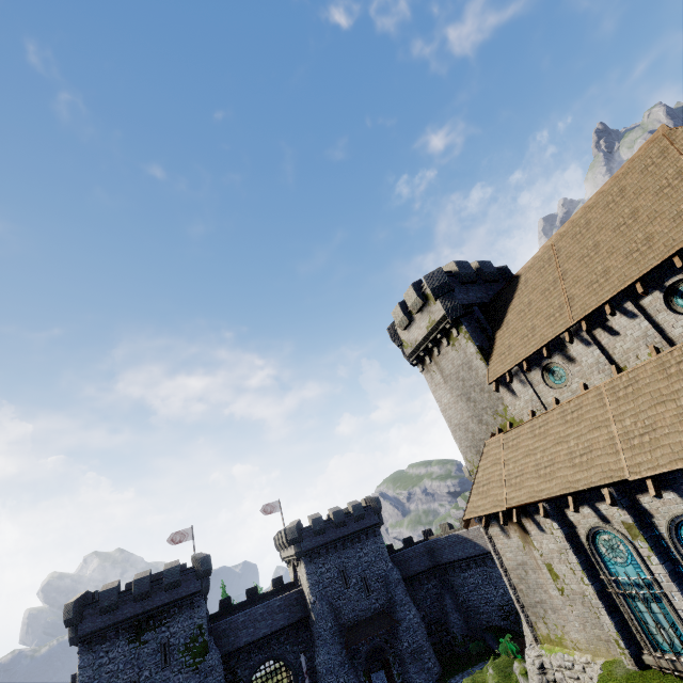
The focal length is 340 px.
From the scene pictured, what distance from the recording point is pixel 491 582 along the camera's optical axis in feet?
124

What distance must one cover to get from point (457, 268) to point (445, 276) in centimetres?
163

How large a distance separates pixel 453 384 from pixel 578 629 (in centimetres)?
1306

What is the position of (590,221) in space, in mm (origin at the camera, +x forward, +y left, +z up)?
(16656, -12154, 5856)

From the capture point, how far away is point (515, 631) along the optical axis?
35.5 meters

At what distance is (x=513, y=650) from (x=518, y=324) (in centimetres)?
2702

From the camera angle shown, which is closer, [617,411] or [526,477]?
[617,411]

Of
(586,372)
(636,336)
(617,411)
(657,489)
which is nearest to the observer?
(657,489)

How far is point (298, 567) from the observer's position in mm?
38938

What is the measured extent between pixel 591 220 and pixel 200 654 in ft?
146

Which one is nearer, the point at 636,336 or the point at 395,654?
the point at 636,336

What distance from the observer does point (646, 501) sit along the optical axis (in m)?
11.3

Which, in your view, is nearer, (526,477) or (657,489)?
(657,489)

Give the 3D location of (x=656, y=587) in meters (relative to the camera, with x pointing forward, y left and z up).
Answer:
(11.21, -10.35, -8.08)

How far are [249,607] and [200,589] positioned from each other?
9.04 metres

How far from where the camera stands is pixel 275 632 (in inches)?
1387

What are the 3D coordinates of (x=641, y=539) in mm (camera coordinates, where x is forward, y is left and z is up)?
(11172, -9828, -6476)

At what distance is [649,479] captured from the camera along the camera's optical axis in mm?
10758

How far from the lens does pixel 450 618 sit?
38438 mm

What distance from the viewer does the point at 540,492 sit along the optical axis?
1443cm

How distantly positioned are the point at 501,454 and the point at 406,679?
32.1 m

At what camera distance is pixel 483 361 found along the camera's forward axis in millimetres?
20781

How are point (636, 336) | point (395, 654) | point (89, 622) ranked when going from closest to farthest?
1. point (636, 336)
2. point (89, 622)
3. point (395, 654)
